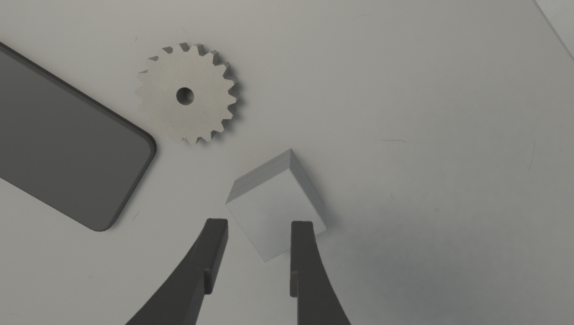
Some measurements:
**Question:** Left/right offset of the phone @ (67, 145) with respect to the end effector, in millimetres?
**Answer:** left by 113

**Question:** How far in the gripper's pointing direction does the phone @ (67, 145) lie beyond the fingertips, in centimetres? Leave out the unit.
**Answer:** 10.2

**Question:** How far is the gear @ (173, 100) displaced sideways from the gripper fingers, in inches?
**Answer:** left by 2.0

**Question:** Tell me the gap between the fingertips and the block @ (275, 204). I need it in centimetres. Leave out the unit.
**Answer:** 7.4

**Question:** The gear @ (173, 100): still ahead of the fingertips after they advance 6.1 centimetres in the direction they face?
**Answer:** yes

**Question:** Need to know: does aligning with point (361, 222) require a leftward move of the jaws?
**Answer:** no

